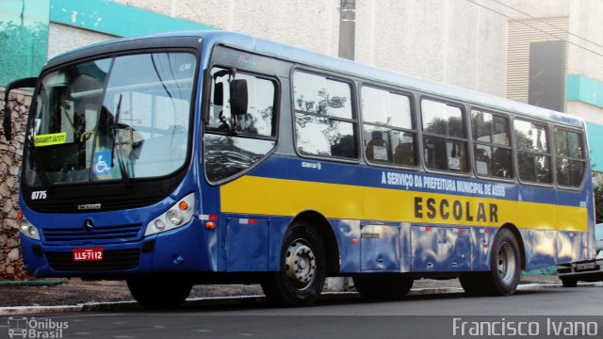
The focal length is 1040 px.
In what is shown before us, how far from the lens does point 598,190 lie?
33.3 m

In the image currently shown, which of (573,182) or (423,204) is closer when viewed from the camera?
(423,204)

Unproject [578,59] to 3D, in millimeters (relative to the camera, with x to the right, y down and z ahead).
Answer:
(9296, -3690, 35062)

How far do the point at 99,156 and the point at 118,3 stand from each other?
26.2ft

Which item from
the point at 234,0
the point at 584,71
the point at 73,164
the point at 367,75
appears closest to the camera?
the point at 73,164

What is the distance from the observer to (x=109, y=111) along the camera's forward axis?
11.7 m

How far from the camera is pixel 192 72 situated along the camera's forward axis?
11.5 m

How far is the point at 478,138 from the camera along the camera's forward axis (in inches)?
655

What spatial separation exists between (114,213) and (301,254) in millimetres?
2505

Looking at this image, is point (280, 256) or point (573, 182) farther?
point (573, 182)

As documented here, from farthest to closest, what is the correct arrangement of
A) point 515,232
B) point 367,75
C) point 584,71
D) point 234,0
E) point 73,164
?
1. point 584,71
2. point 234,0
3. point 515,232
4. point 367,75
5. point 73,164

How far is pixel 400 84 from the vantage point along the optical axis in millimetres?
15039

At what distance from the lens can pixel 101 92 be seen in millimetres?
11938

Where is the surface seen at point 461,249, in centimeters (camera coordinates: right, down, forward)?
(244, 121, 1591)

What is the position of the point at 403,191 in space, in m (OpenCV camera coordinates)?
(1.44, 0.31, 14.73)

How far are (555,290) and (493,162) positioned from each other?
3.77 metres

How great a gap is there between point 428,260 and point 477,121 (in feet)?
9.21

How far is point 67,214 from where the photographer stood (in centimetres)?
1180

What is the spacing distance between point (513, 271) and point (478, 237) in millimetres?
1266

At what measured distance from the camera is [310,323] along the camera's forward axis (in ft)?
33.2

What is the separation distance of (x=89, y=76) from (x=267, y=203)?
2.56m

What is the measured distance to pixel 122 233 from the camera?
37.3 ft

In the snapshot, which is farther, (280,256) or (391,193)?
(391,193)
